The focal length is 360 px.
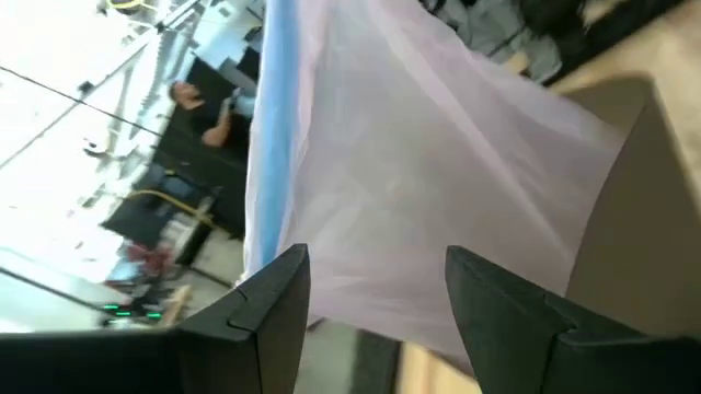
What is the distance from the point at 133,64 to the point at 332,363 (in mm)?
3406

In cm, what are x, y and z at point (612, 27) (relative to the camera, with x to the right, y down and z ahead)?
(39.9, -26.6, 53.9)

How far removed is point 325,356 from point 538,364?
7.610 ft

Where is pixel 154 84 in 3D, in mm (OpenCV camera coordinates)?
(-2019, -1179, 3581)

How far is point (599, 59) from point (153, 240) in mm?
2715

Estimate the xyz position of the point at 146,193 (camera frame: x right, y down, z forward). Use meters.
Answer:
(-1.482, -0.053, 2.522)

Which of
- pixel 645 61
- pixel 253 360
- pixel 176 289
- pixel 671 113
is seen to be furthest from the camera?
pixel 176 289

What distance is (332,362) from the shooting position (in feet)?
6.84

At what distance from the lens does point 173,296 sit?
2.30 meters

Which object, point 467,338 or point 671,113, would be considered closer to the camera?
point 467,338

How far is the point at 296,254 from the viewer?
9.4cm

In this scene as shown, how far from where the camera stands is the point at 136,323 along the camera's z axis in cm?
210.5

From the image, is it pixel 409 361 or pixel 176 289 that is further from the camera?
pixel 176 289

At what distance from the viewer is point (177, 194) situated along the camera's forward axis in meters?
2.64

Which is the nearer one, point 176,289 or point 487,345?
point 487,345

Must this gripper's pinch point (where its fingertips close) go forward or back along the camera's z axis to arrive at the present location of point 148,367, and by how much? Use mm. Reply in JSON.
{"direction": "back", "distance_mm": 75}

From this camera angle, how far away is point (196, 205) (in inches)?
107.38

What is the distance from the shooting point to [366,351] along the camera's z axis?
944 mm

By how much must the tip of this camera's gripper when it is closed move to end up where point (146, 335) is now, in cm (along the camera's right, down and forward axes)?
(-3.0, -0.6, -7.5)

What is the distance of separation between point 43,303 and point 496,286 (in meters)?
3.31

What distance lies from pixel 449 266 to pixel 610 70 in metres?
0.59

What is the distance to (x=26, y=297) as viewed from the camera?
2419 mm

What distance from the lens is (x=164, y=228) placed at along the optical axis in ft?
8.59

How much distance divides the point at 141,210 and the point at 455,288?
2.85 m

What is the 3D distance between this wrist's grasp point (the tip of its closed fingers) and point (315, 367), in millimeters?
2337

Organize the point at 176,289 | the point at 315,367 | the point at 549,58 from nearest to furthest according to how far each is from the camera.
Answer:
1. the point at 549,58
2. the point at 315,367
3. the point at 176,289

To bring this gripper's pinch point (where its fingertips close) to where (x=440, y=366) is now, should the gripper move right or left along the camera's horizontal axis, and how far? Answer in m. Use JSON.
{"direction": "right", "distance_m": 0.111}
